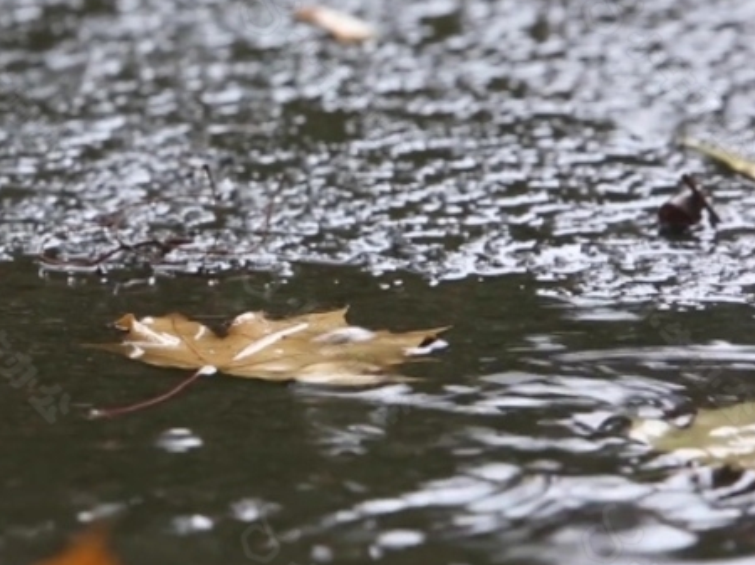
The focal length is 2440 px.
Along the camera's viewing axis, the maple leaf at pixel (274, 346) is 787 millimetres out.
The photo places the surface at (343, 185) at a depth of 996 millimetres.
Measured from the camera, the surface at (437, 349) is 781 millimetres away.
